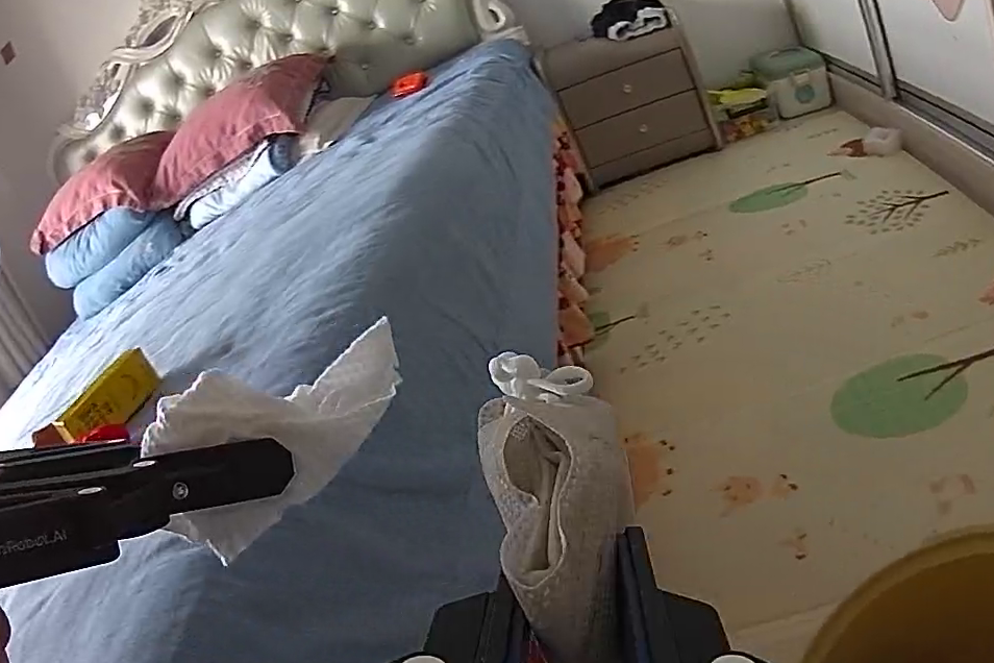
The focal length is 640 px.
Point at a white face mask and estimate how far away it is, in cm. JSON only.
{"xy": [561, 505], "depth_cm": 11.0}
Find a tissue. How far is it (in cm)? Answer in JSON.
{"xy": [290, 421], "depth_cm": 19.0}
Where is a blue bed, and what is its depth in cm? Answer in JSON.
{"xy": [321, 317], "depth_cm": 49.5}
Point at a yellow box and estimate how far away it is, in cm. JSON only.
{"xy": [113, 395], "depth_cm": 51.8}
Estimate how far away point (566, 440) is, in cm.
11.7
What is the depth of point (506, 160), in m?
1.035
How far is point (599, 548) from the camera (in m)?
0.112
